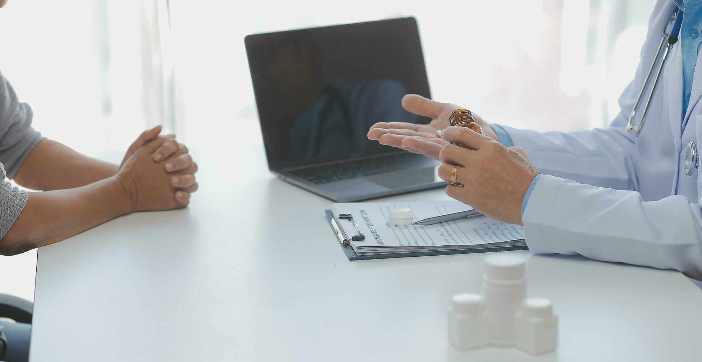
Distance between the laptop seen at column 340, row 106 and the white pill bottle seen at column 503, row 294 please
Tell me briefly.
Somewhere around 0.83 metres.
How far should the jaws open to grab the white pill bottle seen at column 503, row 294? Answer in a sentence.
I'd put it at 0.04 metres.
the laptop seen at column 340, row 106, width
Tell me briefly.
About 0.33 metres.
Need depth of the white pill bottle seen at column 503, row 294 from the camera. Tell me briefly.
About 0.98 metres.
